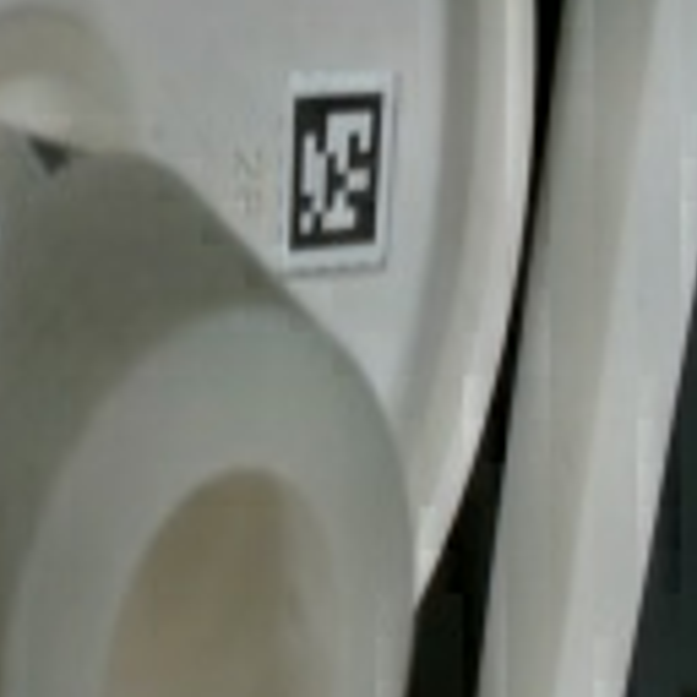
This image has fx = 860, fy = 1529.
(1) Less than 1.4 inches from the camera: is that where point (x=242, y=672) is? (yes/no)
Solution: No.
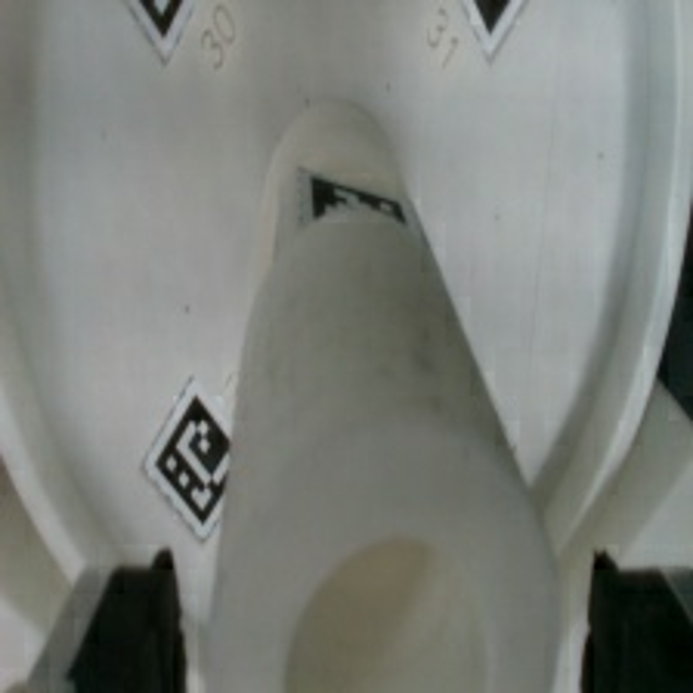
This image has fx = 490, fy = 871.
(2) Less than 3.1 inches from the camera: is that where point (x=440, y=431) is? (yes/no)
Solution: Yes.
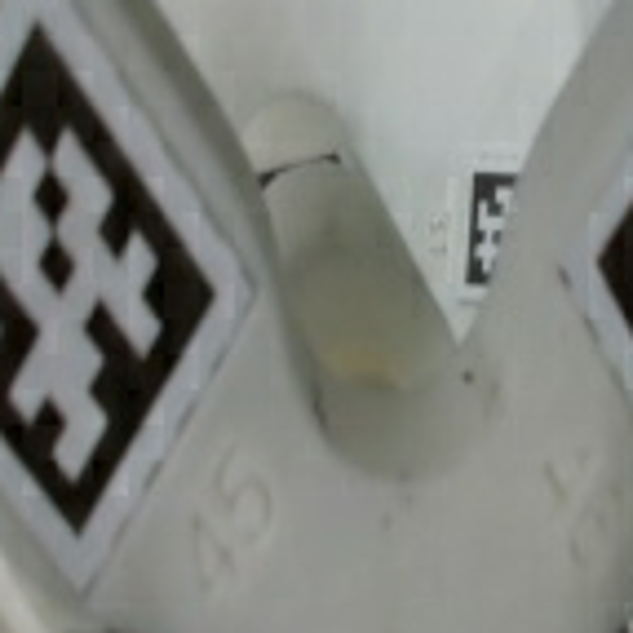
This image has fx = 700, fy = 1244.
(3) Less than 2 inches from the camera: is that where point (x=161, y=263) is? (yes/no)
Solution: No.
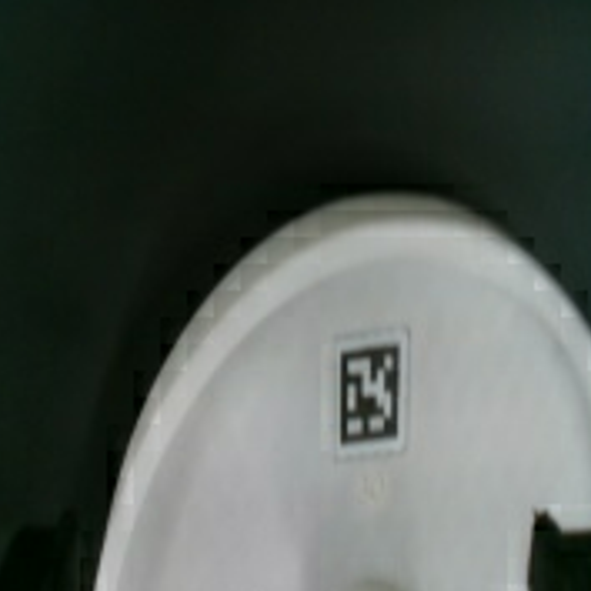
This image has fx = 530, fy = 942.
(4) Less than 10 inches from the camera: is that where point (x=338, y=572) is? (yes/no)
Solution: Yes.
